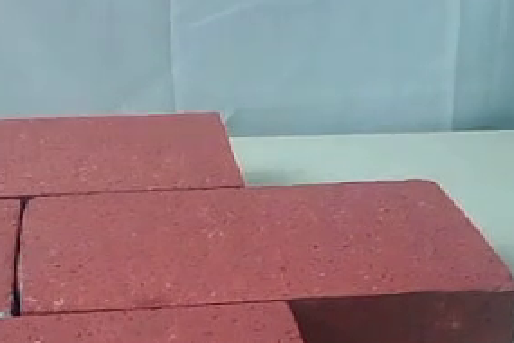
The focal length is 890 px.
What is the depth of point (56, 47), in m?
0.691
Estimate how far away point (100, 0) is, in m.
0.674
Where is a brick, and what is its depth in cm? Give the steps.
Position in the image: (399, 289)
Opposite edges: (22, 297), (509, 274)
Size in pixels = sqrt((509 - 22)**2 + (297 - 274)**2) = 488 px
Physical size ~ 22.8 cm
Depth = focal length * physical size / size in pixels = 890 * 22.8 / 488 = 41.6 cm
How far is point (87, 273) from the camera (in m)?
0.420
